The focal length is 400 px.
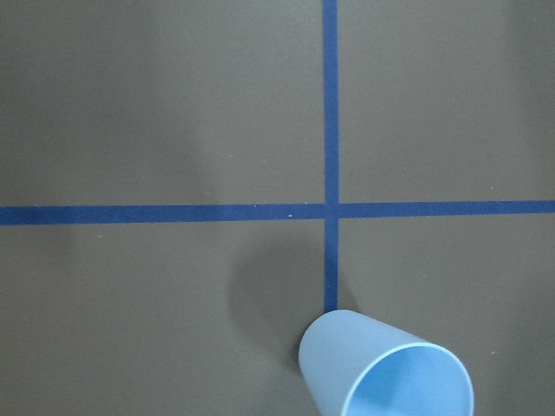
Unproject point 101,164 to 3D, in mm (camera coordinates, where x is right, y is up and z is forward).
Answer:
(-97, 25, 222)

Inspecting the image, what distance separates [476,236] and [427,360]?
0.372 feet

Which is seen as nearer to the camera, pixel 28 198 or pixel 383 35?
pixel 28 198

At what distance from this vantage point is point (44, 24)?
0.21m

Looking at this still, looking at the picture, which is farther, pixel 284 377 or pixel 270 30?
pixel 284 377

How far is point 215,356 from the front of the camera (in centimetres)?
25.0

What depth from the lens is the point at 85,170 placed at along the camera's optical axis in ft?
0.72

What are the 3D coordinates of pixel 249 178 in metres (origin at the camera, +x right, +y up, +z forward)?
(-0.017, 0.019, 0.245)

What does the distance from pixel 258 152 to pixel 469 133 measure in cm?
15.5

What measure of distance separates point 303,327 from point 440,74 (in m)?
0.20

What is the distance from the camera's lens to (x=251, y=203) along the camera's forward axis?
0.811 ft

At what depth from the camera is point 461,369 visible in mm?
208

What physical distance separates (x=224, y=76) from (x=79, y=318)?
16.1cm

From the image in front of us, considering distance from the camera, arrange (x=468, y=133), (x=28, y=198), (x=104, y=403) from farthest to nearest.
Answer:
(x=468, y=133), (x=104, y=403), (x=28, y=198)

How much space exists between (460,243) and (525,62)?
5.56 inches

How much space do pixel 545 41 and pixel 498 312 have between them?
0.21 metres

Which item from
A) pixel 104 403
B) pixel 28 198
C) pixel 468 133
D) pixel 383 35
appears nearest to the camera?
pixel 28 198

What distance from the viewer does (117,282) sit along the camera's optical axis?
229mm

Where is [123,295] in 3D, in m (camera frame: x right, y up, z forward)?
(-0.088, -0.049, 0.231)

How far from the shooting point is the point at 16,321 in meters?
0.22

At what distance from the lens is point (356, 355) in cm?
20.2

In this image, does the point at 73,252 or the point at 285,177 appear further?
the point at 285,177

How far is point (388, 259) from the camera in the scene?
277 mm
